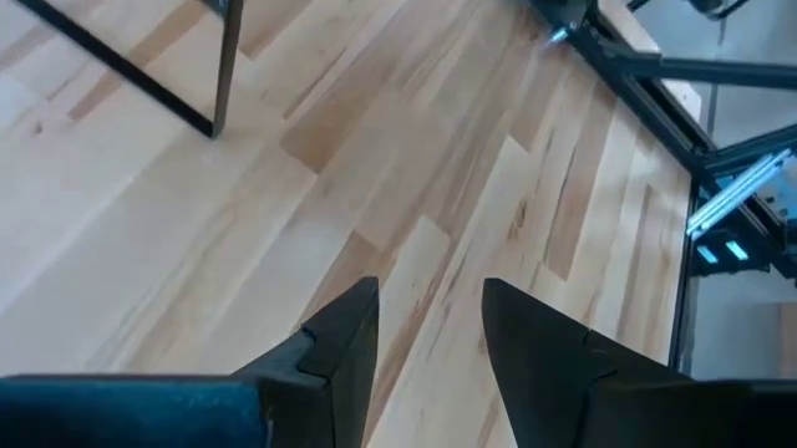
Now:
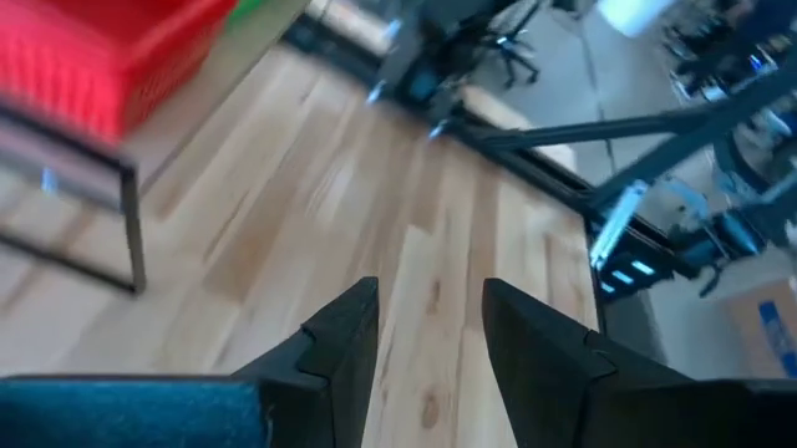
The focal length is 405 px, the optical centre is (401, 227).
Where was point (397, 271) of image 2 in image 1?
[486, 183]
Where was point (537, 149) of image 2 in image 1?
[665, 85]
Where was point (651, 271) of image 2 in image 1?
[745, 257]
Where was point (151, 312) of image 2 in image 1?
[224, 158]
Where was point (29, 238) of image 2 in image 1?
[107, 41]
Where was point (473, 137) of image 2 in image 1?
[602, 52]
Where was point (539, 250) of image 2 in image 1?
[637, 202]
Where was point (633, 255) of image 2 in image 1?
[732, 235]
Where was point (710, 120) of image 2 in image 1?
out of view
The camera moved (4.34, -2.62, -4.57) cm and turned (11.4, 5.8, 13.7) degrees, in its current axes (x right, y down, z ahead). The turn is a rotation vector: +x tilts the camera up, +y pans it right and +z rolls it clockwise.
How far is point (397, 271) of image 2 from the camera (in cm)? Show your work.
Same point in image 1: (486, 183)
Lens distortion: small
Corrected for the turn = (486, 183) rotated by (-11.4, -5.8, -13.7) degrees = (441, 250)
Parallax in x = 441 - 397 = 44 px
Pixels from centre = 441 - 401 = 40 px
Depth = (focal length × move right - pixels from centre × move ahead) / parallax = (405 × 4.34 - 40 × (-4.57)) / 44 = (1757.7 - (-182.8)) / 44 = 1940.5 / 44 = 44.1 cm
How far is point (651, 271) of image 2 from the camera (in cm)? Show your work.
Same point in image 1: (745, 257)
Lens distortion: small
Corrected for the turn = (745, 257) rotated by (-11.4, -5.8, -13.7) degrees = (691, 260)
Parallax in x = 691 - 651 = 40 px
Pixels from centre = 691 - 401 = 290 px
Depth = (focal length × move right - pixels from centre × move ahead) / parallax = (405 × 4.34 - 290 × (-4.57)) / 40 = (1757.7 - (-1325.3)) / 40 = 3083 / 40 = 77.1 cm
